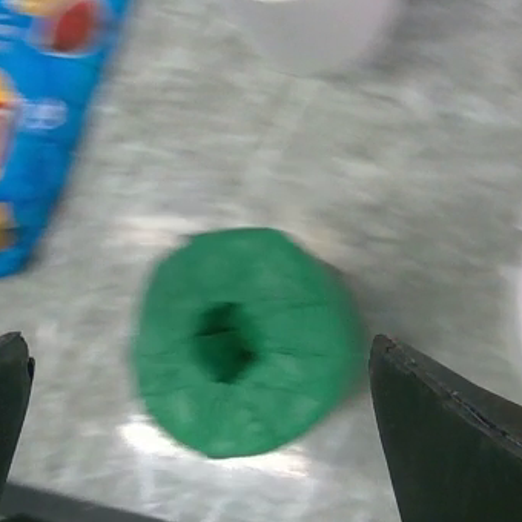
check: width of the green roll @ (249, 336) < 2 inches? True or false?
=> false
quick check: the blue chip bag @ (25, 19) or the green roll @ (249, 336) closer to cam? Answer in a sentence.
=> The nearer to the camera, of the blue chip bag @ (25, 19) and the green roll @ (249, 336), is the green roll.
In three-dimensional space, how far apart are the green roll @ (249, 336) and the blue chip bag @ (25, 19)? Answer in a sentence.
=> The straight-line distance between the green roll @ (249, 336) and the blue chip bag @ (25, 19) is 33.1 centimetres.
